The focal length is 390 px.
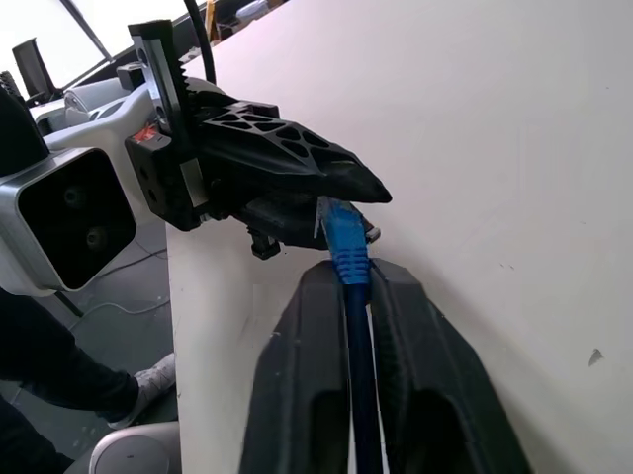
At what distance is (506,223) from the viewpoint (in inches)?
7.19

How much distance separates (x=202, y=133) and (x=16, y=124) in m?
0.059

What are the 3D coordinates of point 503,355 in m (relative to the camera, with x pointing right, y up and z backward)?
(0.073, -0.045, -0.147)

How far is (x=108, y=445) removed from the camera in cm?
34.0

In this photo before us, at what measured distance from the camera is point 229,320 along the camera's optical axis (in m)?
0.220

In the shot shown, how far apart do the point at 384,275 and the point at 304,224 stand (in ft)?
0.181

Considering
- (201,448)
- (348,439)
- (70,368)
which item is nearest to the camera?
(348,439)

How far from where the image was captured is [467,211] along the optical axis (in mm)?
196

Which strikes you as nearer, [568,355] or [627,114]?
[568,355]

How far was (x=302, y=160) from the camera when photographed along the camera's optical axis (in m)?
0.114

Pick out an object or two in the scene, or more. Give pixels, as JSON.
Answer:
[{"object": "cord", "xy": [357, 325]}]

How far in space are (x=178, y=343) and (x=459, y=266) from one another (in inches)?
6.30

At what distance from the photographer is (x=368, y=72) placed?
34.5 centimetres

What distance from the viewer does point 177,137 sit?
14.0cm

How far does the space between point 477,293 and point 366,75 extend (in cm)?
24.4

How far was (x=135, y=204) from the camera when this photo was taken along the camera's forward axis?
0.164m

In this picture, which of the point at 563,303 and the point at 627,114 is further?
the point at 627,114

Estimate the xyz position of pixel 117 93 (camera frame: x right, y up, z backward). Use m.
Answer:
(-0.097, 0.071, -0.191)
